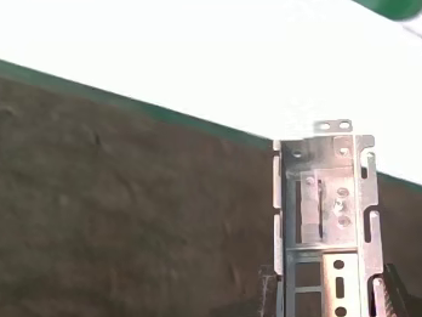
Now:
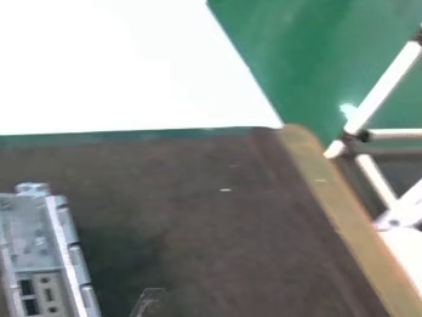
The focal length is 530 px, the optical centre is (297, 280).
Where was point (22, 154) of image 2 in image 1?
[264, 159]
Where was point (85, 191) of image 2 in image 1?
hidden
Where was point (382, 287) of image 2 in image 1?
out of view
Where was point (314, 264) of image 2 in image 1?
out of view
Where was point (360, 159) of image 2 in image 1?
out of view
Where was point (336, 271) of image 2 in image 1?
out of view
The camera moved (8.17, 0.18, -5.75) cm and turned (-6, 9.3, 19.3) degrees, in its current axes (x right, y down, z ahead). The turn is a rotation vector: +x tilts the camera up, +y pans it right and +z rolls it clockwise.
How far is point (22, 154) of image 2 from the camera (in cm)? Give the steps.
In image 1: (264, 159)
Lens distortion: small
With the camera's turn undone = (264, 159) rotated by (6, -9.3, -19.3) degrees = (125, 129)
Disparity in x = 125 - 22 = 103 px
Pixels from centre = 125 - 297 = -172 px
Depth = (focal length × move right - pixels from centre × move ahead) / disparity = (530 × 8.17 - (-172) × (-5.75)) / 103 = (4330.1 - 989) / 103 = 3341.1 / 103 = 32.4 cm
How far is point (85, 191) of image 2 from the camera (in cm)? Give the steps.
In image 1: hidden, so can't triangulate
Depth by eye ≈ 33.0 cm
